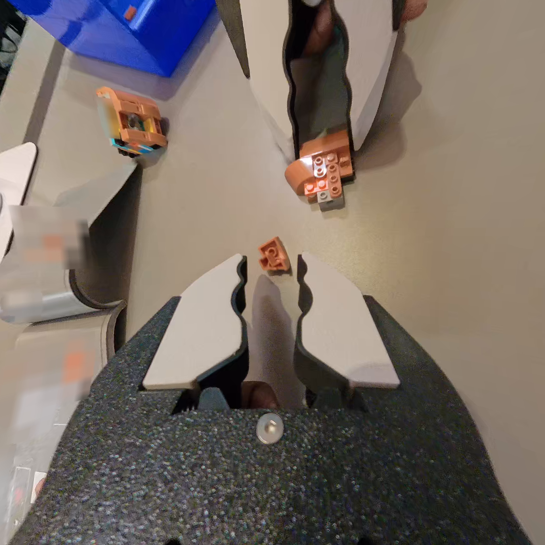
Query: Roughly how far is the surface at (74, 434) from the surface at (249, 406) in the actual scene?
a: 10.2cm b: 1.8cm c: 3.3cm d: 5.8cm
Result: a
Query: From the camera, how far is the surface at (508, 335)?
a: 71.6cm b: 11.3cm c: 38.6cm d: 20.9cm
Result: b
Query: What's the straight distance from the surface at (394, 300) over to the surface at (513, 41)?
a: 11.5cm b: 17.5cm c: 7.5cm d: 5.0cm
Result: b
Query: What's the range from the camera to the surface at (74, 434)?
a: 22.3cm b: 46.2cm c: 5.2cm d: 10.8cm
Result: c
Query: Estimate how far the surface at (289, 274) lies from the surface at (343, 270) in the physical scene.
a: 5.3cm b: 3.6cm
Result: b
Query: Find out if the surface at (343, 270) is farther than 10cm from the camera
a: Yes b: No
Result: a
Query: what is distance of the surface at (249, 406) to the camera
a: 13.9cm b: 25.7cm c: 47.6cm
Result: a
